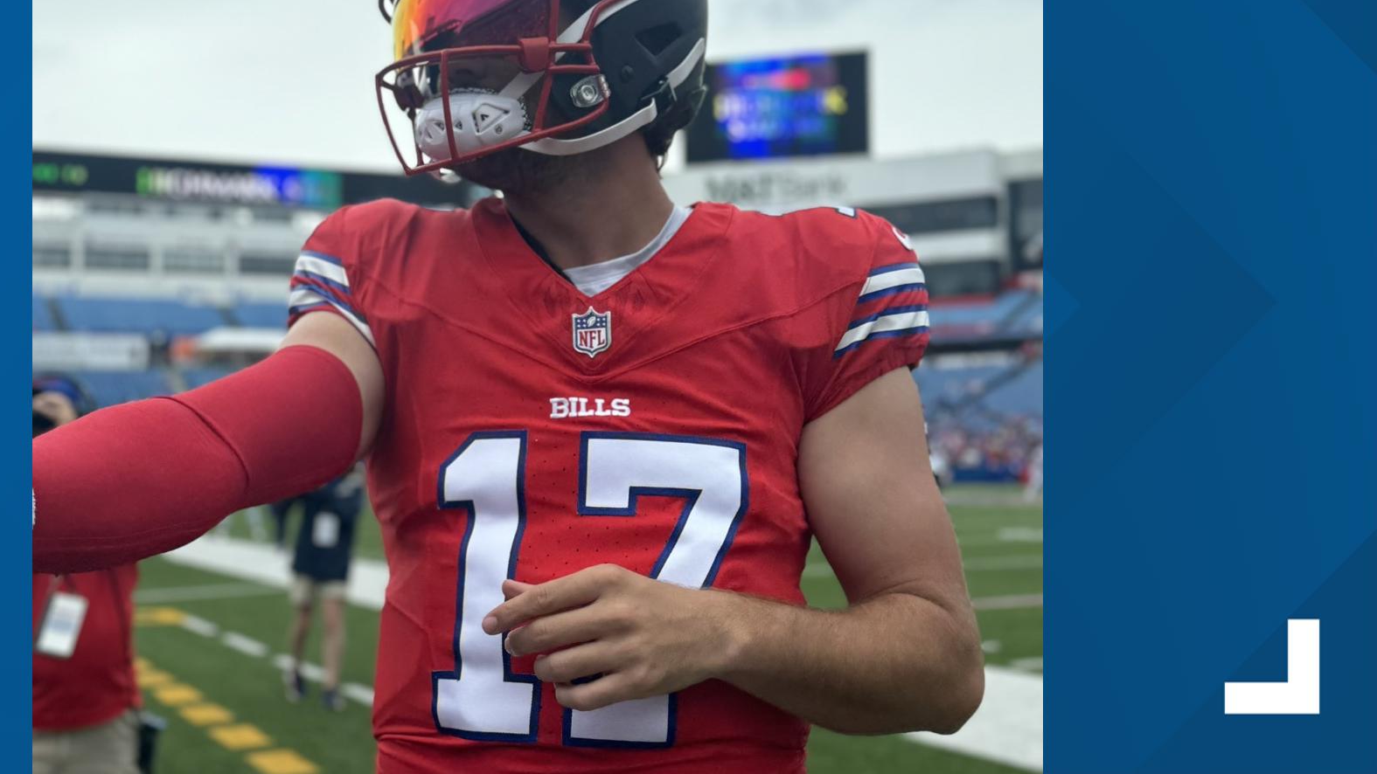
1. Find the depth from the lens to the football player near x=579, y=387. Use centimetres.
167.3
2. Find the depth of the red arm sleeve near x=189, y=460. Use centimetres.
156.9
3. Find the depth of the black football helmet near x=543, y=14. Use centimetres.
171.6
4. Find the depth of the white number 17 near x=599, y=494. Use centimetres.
162.7
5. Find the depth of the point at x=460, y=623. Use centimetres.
163.1
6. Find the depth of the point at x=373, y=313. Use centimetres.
174.4
